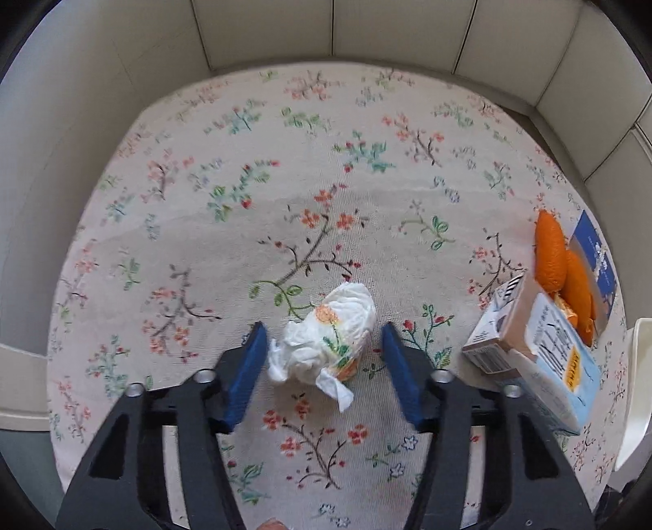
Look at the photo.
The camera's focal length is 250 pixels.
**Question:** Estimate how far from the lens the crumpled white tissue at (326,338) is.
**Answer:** 0.102 m

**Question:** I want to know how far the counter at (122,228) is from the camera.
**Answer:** 0.144 m

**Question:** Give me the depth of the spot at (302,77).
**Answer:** 0.194 m

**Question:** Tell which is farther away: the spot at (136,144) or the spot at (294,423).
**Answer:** the spot at (136,144)

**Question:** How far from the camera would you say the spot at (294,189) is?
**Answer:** 0.148 m

